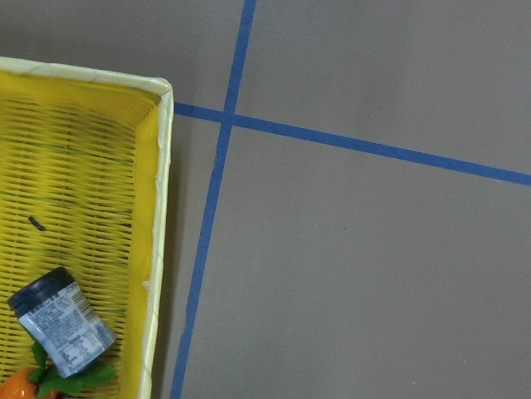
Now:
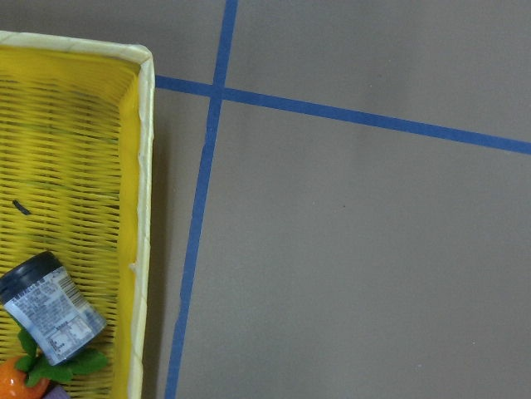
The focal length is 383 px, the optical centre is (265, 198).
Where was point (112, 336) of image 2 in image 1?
[119, 349]
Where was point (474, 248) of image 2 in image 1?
[466, 270]
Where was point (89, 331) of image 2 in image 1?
[99, 345]
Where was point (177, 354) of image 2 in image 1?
[182, 368]
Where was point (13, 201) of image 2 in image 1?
[29, 217]
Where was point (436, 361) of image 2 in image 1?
[429, 378]
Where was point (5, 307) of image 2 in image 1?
[20, 320]
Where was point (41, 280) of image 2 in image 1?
[56, 295]
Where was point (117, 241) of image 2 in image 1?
[128, 258]
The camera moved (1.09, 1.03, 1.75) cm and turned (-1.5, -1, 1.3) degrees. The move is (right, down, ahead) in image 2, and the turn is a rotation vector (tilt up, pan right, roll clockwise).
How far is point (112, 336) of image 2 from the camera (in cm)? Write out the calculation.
Same point in image 1: (119, 349)
Lens distortion: small
Corrected for the turn = (119, 349) rotated by (1.5, 1, -1.3) degrees = (131, 340)
Shift in x = 131 − 112 = 19 px
Pixels from centre = 131 − 265 = -134 px
Depth = (focal length × move right − pixels from centre × move ahead) ÷ shift = (383 × 1.09 − (-134) × 1.75) ÷ 19 = (417.47 − (-234.5)) ÷ 19 = 651.97 ÷ 19 = 34.3 cm
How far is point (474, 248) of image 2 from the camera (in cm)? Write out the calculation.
Same point in image 1: (466, 270)
Lens distortion: small
Corrected for the turn = (466, 270) rotated by (1.5, 1, -1.3) degrees = (475, 256)
Shift in y = 256 − 248 = 8 px, too small to triangulate
Depth by eye ≈ 35.2 cm
